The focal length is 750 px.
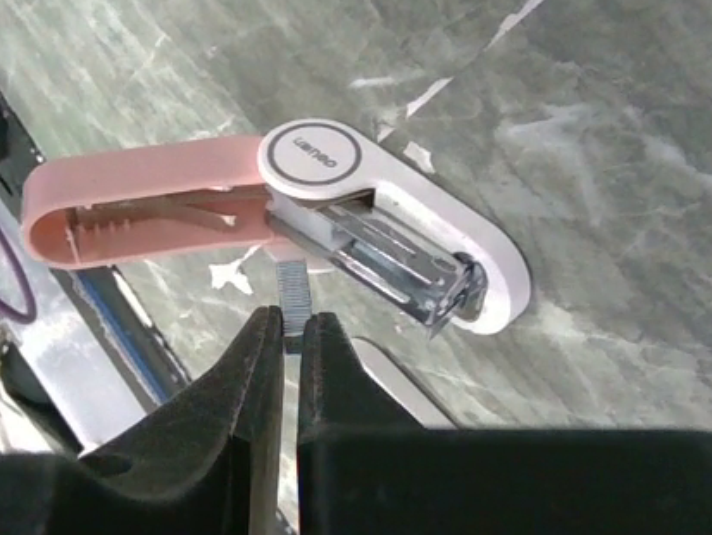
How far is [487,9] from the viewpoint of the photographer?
13.0 centimetres

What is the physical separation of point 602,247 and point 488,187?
0.026 meters

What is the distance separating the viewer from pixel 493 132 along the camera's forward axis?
0.144m

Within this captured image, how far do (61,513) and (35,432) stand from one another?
1152 mm

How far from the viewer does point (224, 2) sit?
7.35 inches

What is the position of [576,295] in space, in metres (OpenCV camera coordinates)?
(0.044, 0.006, 0.151)

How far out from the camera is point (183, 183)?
0.521 ft

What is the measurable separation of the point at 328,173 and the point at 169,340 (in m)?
0.240

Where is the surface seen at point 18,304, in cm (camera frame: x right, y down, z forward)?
(-30.4, 3.3, 66.1)

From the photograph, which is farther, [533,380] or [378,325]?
[378,325]

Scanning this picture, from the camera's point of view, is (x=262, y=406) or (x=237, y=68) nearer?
(x=262, y=406)

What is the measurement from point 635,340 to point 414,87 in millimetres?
66

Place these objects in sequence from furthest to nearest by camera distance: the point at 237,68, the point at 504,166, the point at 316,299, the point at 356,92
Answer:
the point at 316,299
the point at 237,68
the point at 356,92
the point at 504,166

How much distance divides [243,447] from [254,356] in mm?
35

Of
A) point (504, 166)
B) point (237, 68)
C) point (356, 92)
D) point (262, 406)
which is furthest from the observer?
point (237, 68)

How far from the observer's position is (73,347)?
57.2 centimetres

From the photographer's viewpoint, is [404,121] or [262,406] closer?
[262,406]

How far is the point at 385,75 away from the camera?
6.20 inches

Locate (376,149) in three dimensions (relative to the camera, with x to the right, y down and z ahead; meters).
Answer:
(0.004, -0.027, 0.169)

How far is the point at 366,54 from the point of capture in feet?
0.520

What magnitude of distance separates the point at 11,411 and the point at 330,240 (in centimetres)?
112.0

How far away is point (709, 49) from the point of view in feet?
0.347

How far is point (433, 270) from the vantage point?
158 mm
